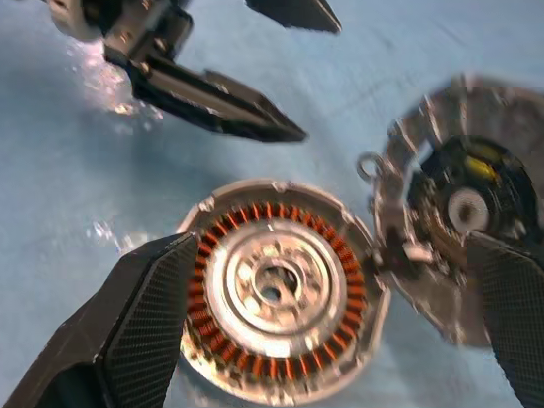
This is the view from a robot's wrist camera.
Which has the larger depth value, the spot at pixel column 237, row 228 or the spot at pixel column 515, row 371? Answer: spot at pixel column 237, row 228
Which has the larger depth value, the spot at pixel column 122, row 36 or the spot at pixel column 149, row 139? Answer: spot at pixel column 149, row 139
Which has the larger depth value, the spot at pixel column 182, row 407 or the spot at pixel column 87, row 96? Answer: spot at pixel column 87, row 96
